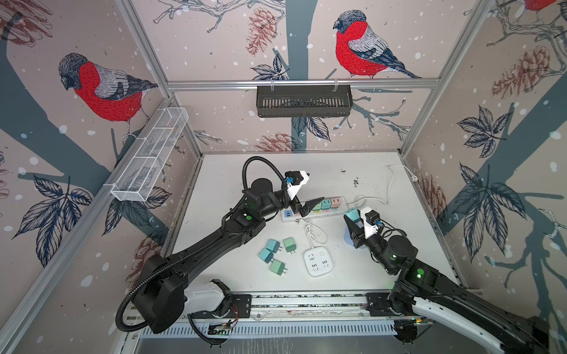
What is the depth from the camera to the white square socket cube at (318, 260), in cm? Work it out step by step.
Actual span ≈ 10.7 cm
Edges: (305, 264), (332, 257)
Apparent span = √((332 - 305)² + (264 - 257)²) = 28 px
Focal length ≈ 210 px
Depth = focal length · actual span / apparent span = 210 · 10.7 / 28 = 80.2 cm
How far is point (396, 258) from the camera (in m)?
0.537
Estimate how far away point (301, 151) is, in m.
1.274
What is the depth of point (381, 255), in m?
0.604
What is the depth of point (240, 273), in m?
0.831
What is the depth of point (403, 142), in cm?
122.1
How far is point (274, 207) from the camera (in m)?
0.629
